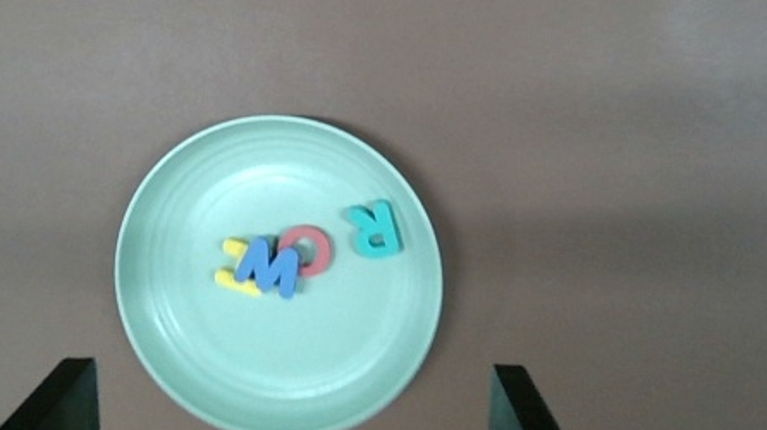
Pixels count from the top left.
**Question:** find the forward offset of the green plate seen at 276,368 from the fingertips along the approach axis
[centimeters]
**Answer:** 25 cm along the approach axis.

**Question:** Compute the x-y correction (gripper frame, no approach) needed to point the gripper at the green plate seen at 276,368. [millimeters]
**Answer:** You'd move 29 mm to the left and 103 mm down.

